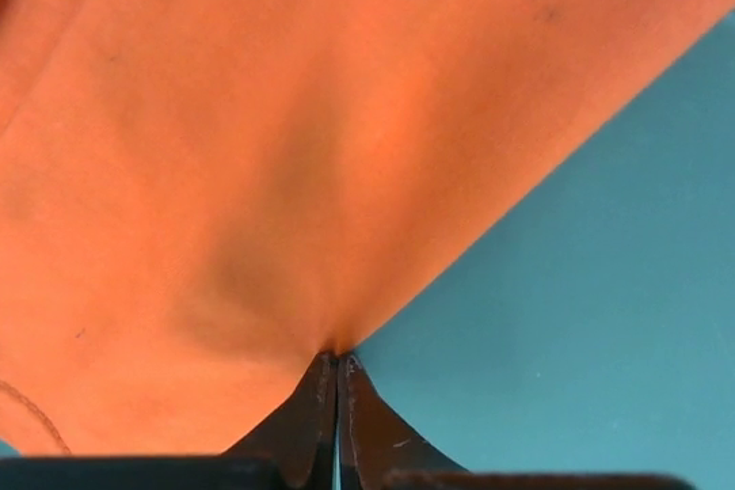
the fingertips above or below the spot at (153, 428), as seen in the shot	Above.
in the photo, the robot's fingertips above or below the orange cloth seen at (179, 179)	Below.
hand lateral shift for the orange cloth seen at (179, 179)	Left 0.037 meters.
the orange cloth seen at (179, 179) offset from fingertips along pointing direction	0.017 meters.
